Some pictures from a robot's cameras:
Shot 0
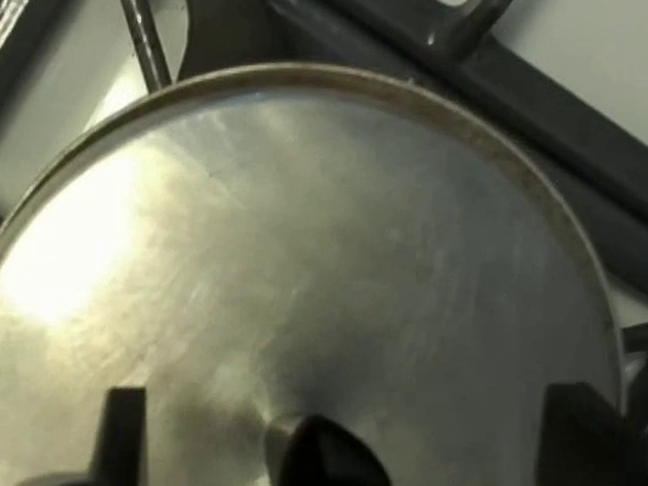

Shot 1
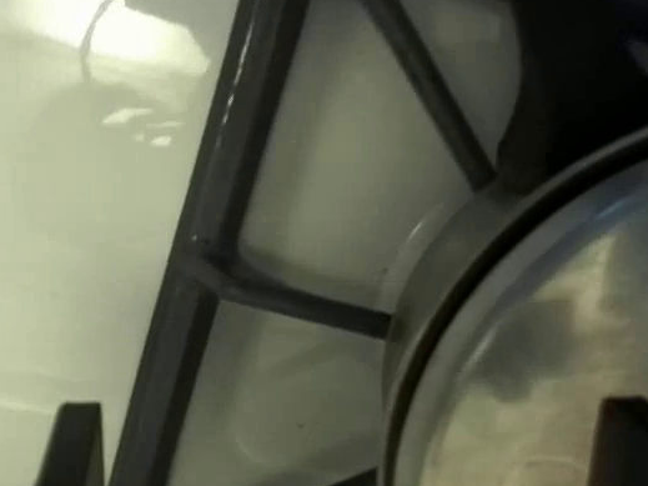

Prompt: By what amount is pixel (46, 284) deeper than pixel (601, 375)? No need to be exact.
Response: 8 centimeters.

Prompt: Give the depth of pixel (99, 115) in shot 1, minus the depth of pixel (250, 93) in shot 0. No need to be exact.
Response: 6 centimeters.

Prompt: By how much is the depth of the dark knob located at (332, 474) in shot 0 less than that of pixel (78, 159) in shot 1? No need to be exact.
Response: 10 centimeters.

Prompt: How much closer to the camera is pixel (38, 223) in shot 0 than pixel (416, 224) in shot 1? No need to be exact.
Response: 12 centimeters.

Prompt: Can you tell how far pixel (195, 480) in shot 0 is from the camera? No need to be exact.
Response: 19 centimeters.

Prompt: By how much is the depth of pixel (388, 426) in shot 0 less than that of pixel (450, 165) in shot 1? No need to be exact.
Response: 11 centimeters.

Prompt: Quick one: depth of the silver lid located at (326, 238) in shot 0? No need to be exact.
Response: 20 centimeters.

